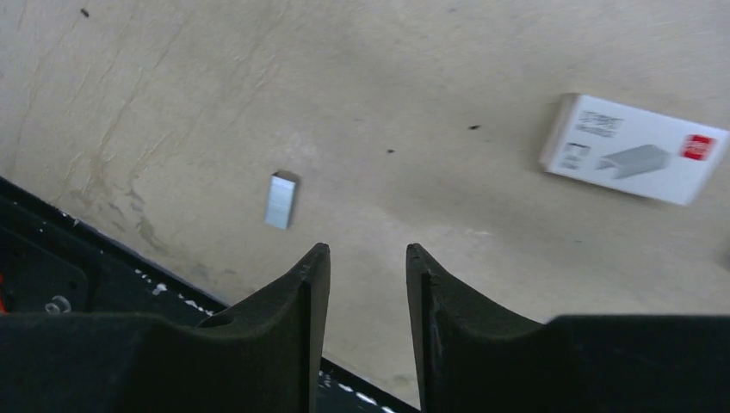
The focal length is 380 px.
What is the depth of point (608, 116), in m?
0.136
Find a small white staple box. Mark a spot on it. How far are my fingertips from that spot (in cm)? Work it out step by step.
Where the fingertips would meet: pixel (367, 251), depth ≈ 15.0 cm
Small white staple box: pixel (647, 154), depth ≈ 13.8 cm
Forward = object depth - fingertip depth = 13.8 - 15.0 = -1.2 cm
Right of the fingertips ≈ 10.4 cm
Down from the fingertips ≈ -3.7 cm
Distance = sqrt(forward^2 + right^2 + down^2) = sqrt((-1.2)^2 + 10.4^2 + (-3.7)^2) = 11.1 cm
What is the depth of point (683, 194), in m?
0.141
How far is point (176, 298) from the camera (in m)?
0.229
